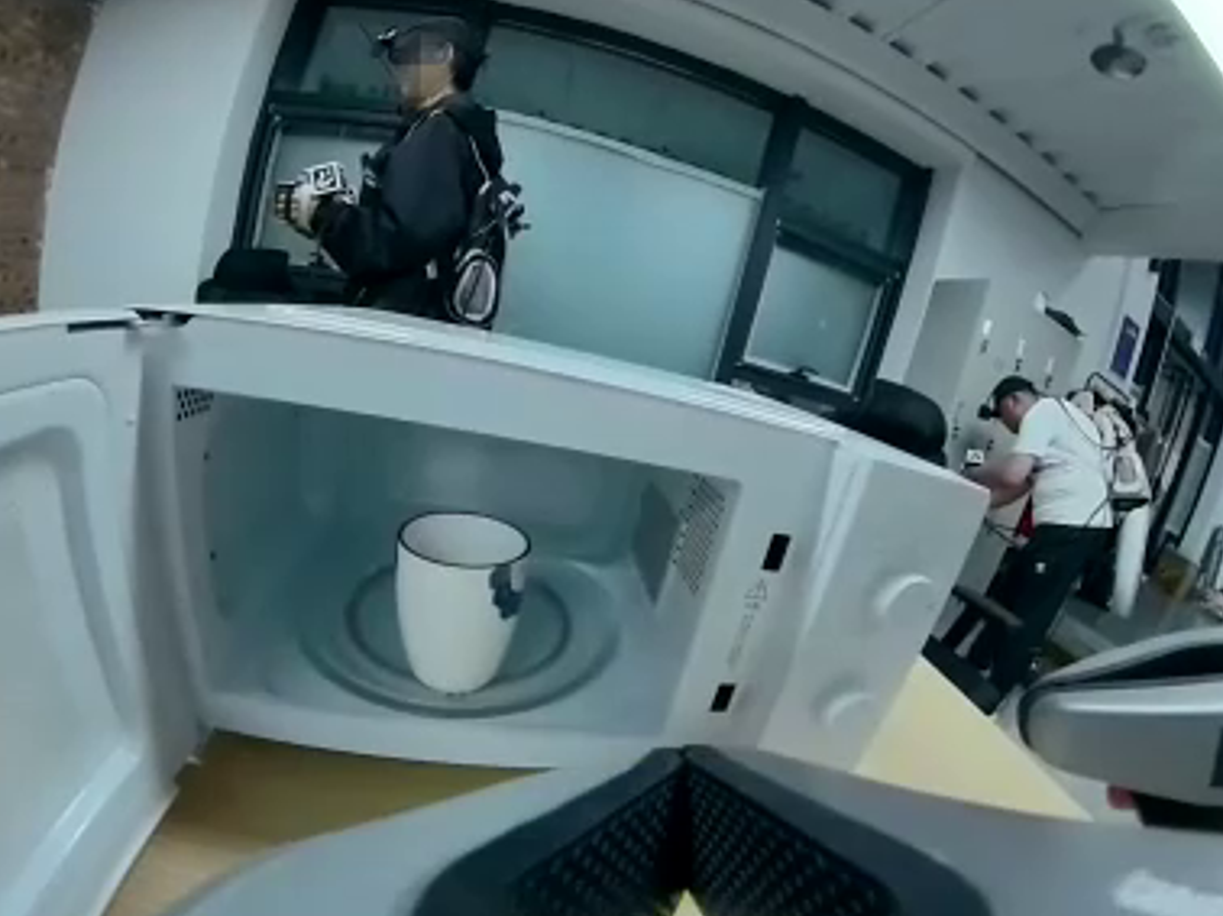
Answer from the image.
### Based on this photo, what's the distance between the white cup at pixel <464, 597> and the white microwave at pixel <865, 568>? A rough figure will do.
A string stretched from the white cup at pixel <464, 597> to the white microwave at pixel <865, 568> would measure 21 cm.

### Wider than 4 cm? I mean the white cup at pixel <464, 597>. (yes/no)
yes

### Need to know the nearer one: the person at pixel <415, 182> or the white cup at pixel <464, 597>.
Depth-wise, of the person at pixel <415, 182> and the white cup at pixel <464, 597>, the nearer is the white cup.

